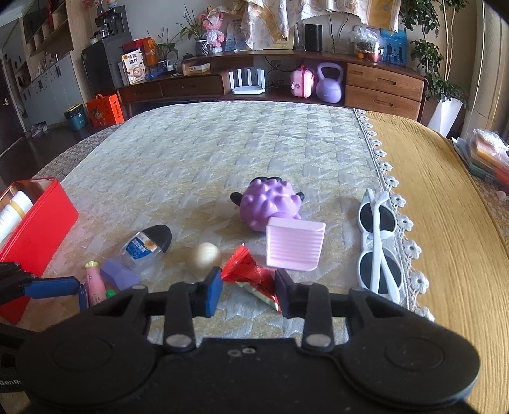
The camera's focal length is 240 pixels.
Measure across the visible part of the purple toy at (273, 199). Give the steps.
Physical span ≈ 5.0 cm
Endpoints: (239, 213), (294, 192)
Span in the image = sqrt((294 - 239)^2 + (213 - 192)^2) = 59 px
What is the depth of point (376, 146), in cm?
31.6
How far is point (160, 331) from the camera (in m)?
0.153
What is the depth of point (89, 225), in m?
0.243
